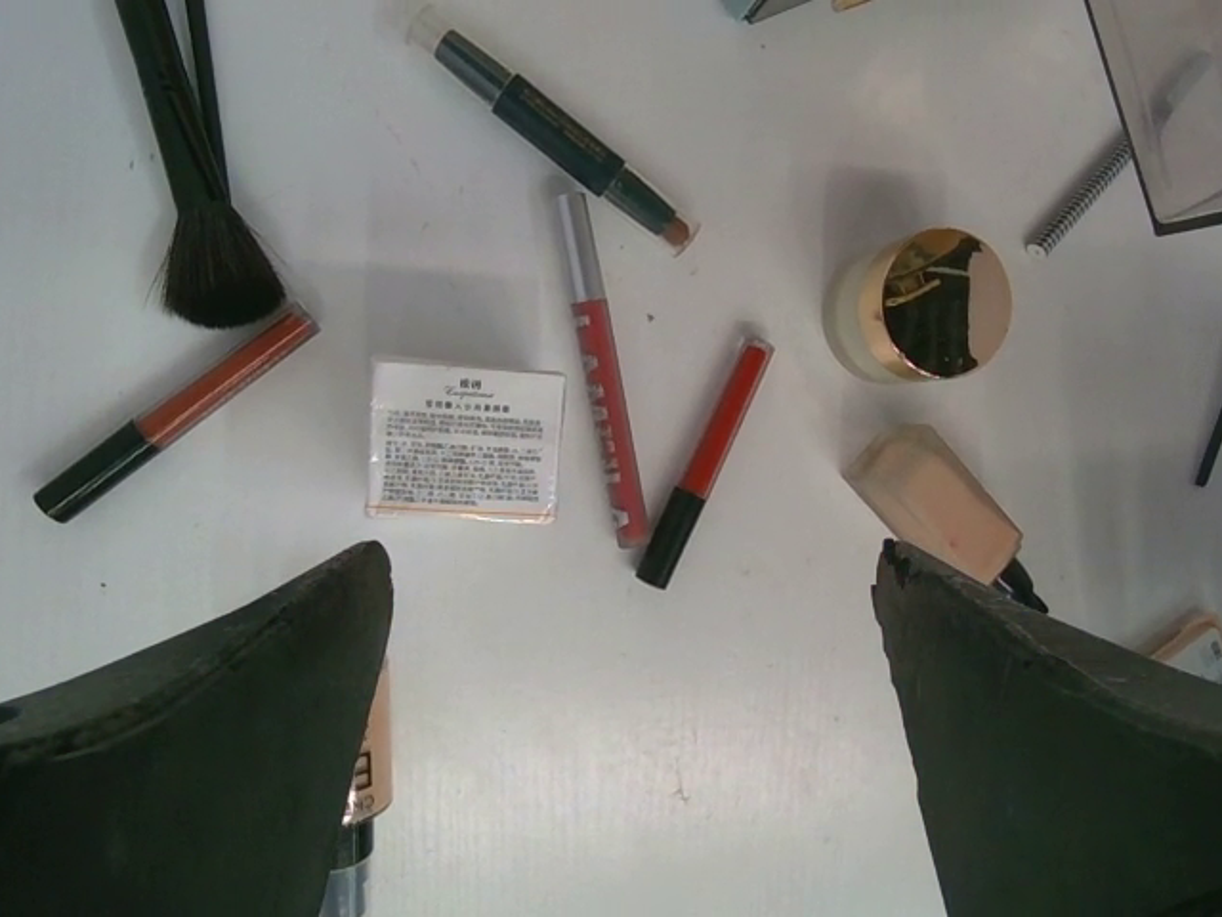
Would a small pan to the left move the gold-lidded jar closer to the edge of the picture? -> Yes
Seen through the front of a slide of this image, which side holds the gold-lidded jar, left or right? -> Right
